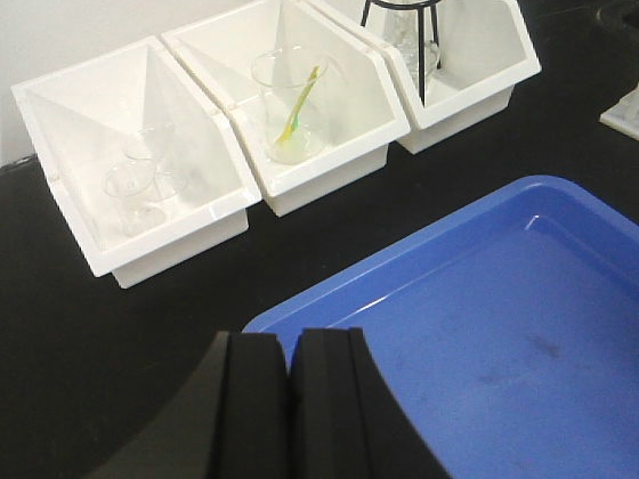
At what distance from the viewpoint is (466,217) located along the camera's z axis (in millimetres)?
490

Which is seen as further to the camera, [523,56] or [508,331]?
[523,56]

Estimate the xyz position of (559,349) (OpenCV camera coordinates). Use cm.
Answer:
(17.8, 8.2, 43.5)

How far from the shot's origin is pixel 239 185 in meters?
0.491

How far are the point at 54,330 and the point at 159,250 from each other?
11.4 centimetres

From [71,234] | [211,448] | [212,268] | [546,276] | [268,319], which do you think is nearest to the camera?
[211,448]

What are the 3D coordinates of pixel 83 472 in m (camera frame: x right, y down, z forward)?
(-0.169, 0.167, 0.402)

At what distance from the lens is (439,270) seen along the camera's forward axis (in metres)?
0.490

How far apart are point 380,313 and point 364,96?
0.216 m

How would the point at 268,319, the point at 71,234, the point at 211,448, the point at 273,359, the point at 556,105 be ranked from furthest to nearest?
the point at 556,105 → the point at 71,234 → the point at 268,319 → the point at 273,359 → the point at 211,448

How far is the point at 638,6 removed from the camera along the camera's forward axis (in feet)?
2.489

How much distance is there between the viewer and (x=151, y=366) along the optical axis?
0.455m

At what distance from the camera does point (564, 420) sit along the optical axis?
397mm

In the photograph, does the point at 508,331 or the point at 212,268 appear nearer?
the point at 508,331

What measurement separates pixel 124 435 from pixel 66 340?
111mm

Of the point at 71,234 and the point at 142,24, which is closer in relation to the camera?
the point at 71,234

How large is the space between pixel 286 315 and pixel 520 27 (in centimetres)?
37.8

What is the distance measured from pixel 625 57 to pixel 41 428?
0.718 metres

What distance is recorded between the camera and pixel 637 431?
1.271ft

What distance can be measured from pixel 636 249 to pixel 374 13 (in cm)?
33.4

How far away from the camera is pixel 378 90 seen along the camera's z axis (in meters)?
0.531

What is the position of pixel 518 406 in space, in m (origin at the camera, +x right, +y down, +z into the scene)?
(0.138, 0.117, 0.407)

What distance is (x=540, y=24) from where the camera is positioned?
2.448 ft
